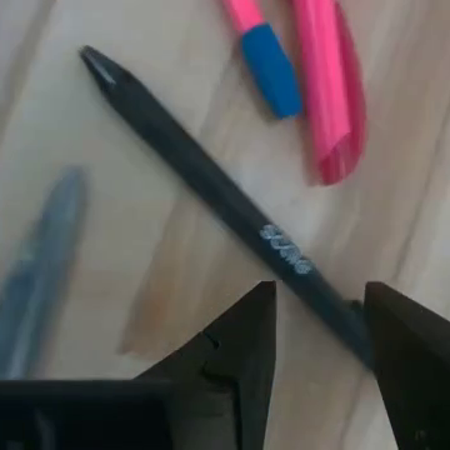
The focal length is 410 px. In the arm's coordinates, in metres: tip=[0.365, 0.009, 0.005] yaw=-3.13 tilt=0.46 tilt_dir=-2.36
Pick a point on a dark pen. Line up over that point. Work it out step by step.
Dark pen: at (134, 101)
Spot straight below the gripper: (304, 288)
Error right in the picture ≈ -0.047 m
Error up in the picture ≈ 0.051 m
Picture right, in the arm's axes = (cos(yaw), sin(yaw)) = (cos(-3.13), sin(-3.13)) = (-1.000, -0.012)
Picture up, in the arm's axes = (-sin(yaw), cos(yaw)) = (0.012, -1.000)
Move = error right × picture right + error up × picture up = -0.047 × (-1.000, -0.012) + 0.051 × (0.012, -1.000) = (0.048, -0.050) m
Target = tip + move = (0.365, 0.009) + (0.048, -0.050) = (0.413, -0.041) m
Distance to move = √(0.048² + (-0.050)²) = 0.069 m
Lined up already (within 0.02 m)? 0.069 ≥ 0.02, so no
